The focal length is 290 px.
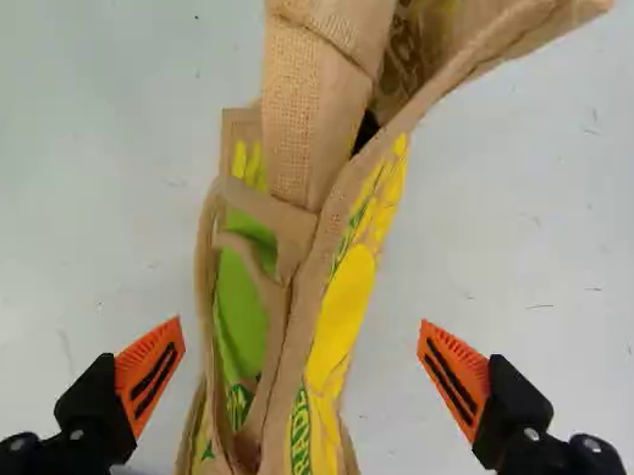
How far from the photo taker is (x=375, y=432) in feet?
1.590

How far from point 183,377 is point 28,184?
347mm

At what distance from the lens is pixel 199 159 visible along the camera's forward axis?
0.384 meters

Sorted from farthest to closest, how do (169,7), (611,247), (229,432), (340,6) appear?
(611,247), (169,7), (229,432), (340,6)

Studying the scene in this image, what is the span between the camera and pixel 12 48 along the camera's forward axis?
34.4 centimetres

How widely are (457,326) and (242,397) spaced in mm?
372

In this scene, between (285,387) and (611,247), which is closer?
(285,387)

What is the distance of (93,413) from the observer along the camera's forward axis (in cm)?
9.7

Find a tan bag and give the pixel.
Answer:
[320, 351]

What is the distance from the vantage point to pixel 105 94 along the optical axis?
0.363 metres

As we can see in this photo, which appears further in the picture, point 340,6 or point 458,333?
point 458,333

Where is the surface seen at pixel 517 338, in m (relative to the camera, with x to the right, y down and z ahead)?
(0.327, 0.167, 0.474)

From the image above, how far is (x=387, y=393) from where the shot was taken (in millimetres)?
474

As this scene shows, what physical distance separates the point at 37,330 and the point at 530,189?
75.5 cm

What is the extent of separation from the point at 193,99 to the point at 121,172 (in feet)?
0.442

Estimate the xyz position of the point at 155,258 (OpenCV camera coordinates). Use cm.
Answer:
(-22.9, 3.0, 40.0)

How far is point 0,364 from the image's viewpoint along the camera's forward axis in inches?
15.94

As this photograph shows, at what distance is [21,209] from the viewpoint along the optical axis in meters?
0.374
